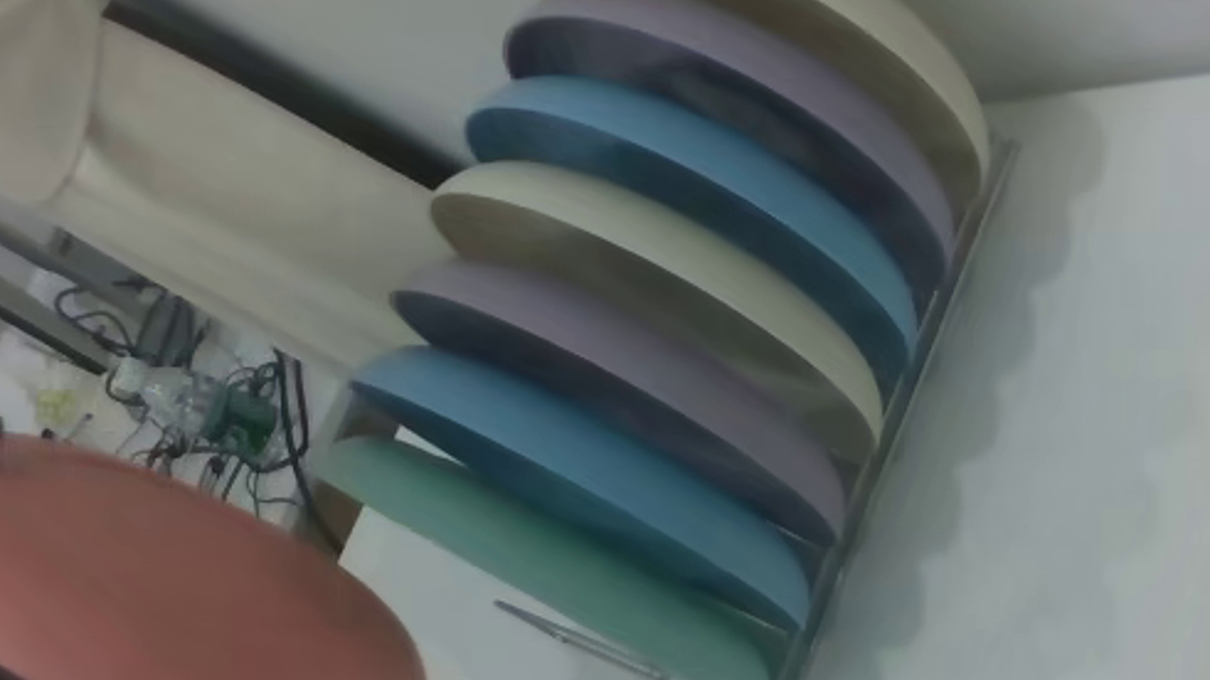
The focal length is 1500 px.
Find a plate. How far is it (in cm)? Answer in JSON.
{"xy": [669, 48], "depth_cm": 49.5}
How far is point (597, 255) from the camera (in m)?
0.48
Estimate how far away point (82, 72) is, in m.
0.95
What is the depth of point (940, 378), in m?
0.61
